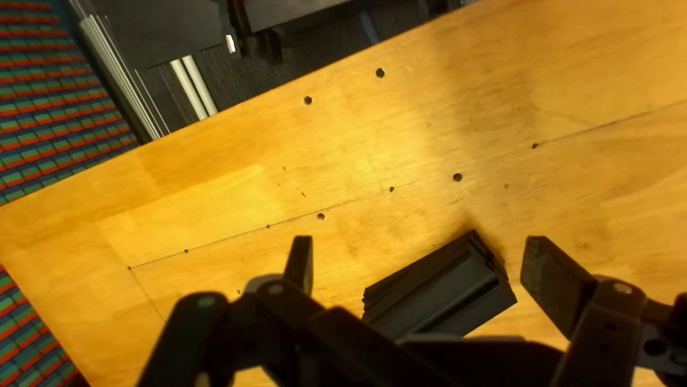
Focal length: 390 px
> From the camera's point of view, is the spot at x=498, y=353 more than 200 millimeters away? Reply YES or NO.
NO
> I need to know which is nearer the camera, the spot at x=174, y=117 or the spot at x=480, y=67.
The spot at x=480, y=67 is nearer the lens.
> How far back from the spot at x=612, y=229 is the spot at x=142, y=102 along the optical axis in mm?
About 1014 millimeters.
> depth from camera for the spot at x=605, y=114
Report lengths in mm.
I'd estimate 359 millimeters.
> Range to the spot at x=189, y=361 in mm?
Looks like 86 millimeters.
> Measure the spot at x=142, y=102 to the spot at x=480, y=67, straight line. Report lengths in mm.
Somewhere around 1363 millimeters.
